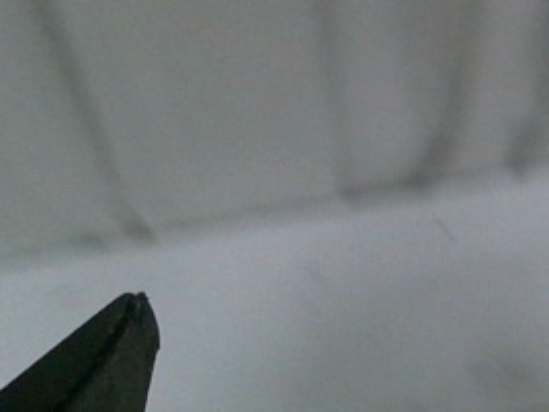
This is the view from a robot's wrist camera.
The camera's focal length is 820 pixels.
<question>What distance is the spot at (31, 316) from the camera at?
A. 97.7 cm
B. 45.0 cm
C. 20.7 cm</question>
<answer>B</answer>
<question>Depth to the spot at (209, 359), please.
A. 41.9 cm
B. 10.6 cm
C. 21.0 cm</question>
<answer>A</answer>
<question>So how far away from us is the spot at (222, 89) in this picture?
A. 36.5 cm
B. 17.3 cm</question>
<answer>A</answer>
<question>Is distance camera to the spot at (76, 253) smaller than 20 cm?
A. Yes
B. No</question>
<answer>B</answer>
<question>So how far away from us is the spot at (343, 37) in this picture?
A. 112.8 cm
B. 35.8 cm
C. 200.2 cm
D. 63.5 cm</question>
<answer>B</answer>
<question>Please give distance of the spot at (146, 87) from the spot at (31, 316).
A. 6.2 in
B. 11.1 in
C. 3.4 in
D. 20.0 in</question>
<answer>A</answer>
